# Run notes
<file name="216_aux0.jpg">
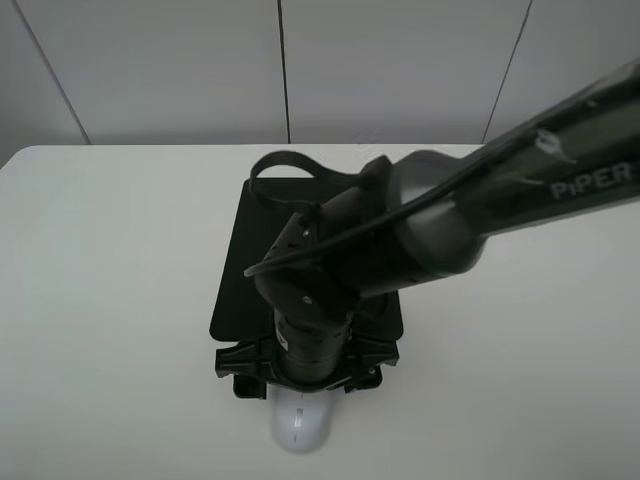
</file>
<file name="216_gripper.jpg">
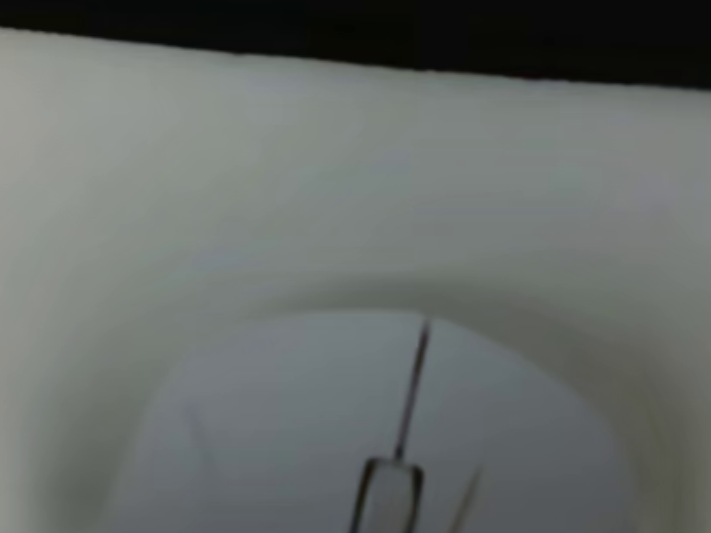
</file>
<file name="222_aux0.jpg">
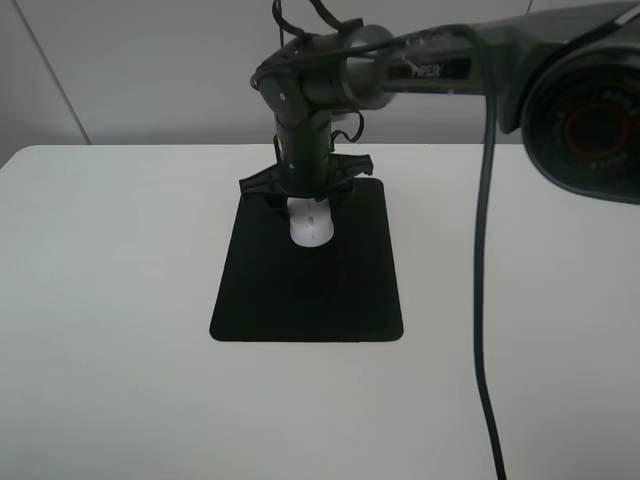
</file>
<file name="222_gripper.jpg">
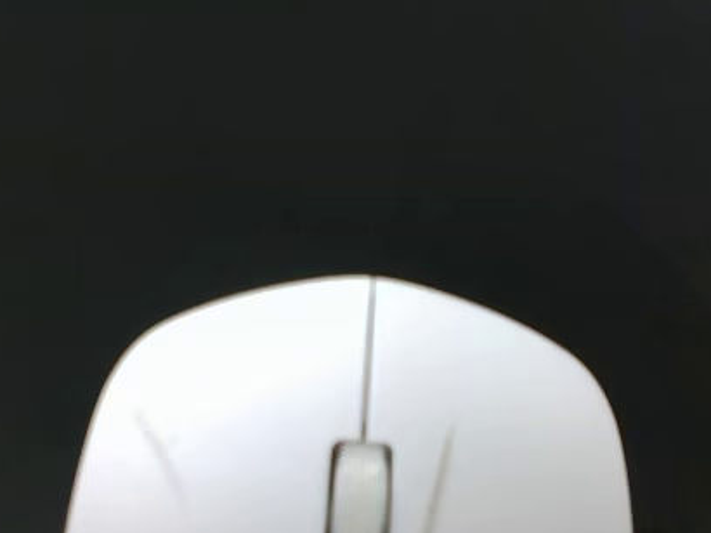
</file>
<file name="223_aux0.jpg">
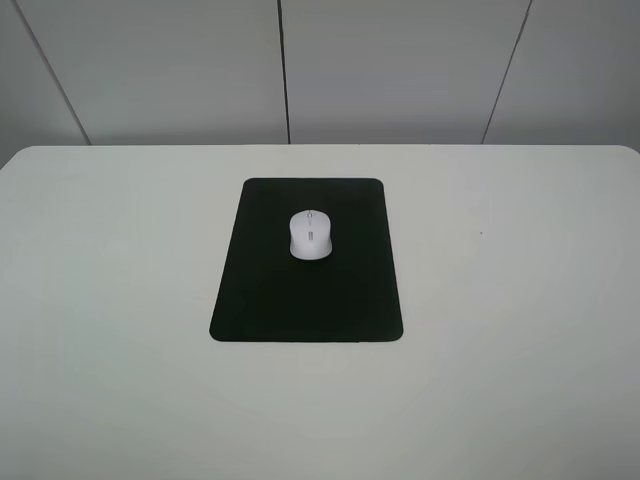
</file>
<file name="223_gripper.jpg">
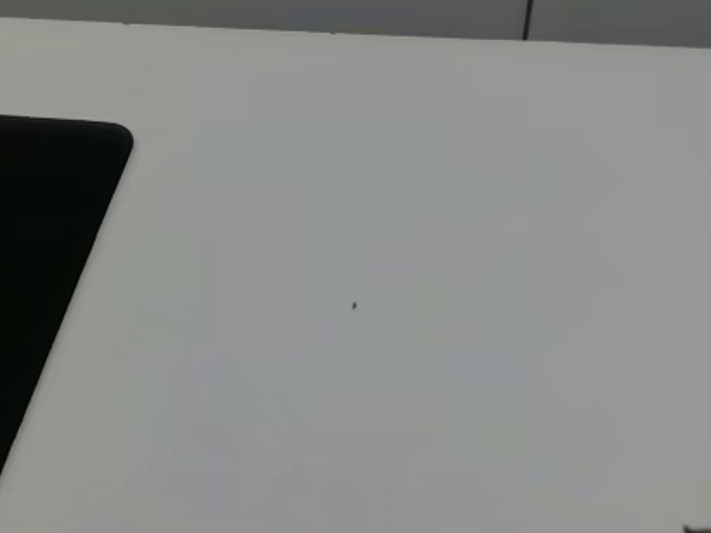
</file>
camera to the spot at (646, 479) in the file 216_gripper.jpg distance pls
14.0cm
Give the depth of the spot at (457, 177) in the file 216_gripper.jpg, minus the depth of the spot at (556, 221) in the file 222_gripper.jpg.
-4.3cm
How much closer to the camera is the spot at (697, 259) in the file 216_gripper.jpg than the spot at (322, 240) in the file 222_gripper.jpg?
3.6cm
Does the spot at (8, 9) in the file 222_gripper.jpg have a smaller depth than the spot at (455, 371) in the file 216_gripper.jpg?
nope
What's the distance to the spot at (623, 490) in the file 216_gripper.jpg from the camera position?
12.9cm
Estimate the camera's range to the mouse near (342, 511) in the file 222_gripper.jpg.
11.1cm
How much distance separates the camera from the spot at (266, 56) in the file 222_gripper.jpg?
16.7cm
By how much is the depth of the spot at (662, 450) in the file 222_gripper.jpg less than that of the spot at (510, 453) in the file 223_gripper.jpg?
28.0cm
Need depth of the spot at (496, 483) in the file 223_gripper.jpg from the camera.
44.7cm
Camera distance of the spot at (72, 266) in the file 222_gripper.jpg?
16.5cm
